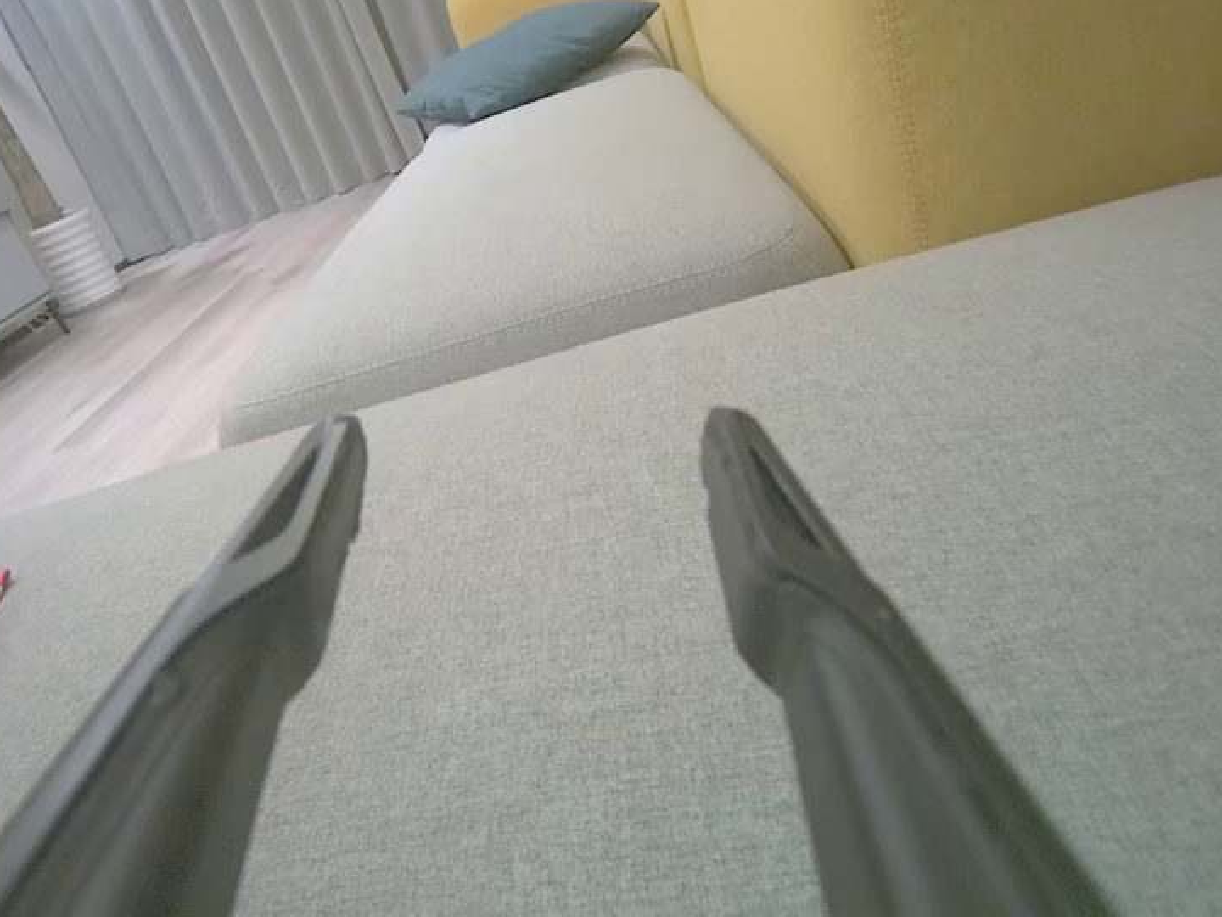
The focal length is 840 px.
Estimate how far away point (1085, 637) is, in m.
0.20
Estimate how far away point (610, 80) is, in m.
1.56
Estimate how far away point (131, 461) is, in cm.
166.6
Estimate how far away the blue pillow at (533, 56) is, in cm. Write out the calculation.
True size ≈ 53.2 cm
Endpoints: (416, 118), (640, 0)
Size in the image = √((640 − 416)² + (118 − 0)²) = 253 px
Depth = focal length × true size / size in the image = 840 × 53.2 / 253 = 176.6 cm
